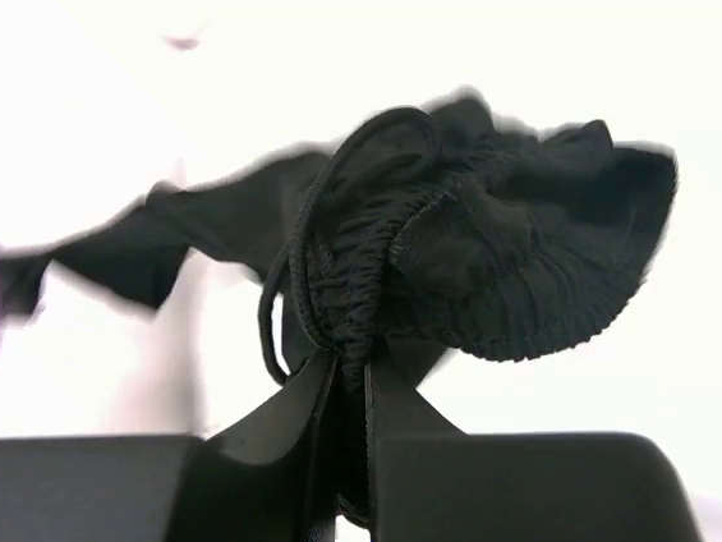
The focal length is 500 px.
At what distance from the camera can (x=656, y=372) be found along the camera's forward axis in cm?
36.8

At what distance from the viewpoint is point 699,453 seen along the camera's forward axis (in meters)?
0.346

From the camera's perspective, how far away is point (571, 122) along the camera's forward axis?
422mm

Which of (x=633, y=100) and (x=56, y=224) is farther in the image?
(x=56, y=224)

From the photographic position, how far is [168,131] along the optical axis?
96.0cm

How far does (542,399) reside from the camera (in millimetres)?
430

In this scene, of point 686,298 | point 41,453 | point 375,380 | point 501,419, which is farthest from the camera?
point 501,419

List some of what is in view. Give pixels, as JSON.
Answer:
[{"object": "gathered elastic waistband", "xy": [366, 263]}]

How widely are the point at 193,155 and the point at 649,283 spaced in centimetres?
77.3

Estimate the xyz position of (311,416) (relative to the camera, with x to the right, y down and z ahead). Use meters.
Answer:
(-0.009, 0.025, 0.086)

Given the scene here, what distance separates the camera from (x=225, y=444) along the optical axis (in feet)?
0.227

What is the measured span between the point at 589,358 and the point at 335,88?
441 millimetres

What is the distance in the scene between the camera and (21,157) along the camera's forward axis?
77.2 cm

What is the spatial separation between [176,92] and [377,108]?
1.882 feet

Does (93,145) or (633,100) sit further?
(93,145)

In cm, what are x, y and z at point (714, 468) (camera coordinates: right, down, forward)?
(24.7, 13.8, 33.9)

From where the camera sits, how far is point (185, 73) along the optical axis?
946mm

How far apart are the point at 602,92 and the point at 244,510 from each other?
0.449 metres
